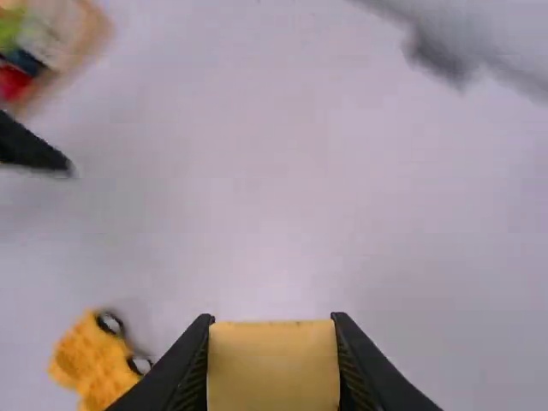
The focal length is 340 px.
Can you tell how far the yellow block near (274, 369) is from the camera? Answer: 8.0cm
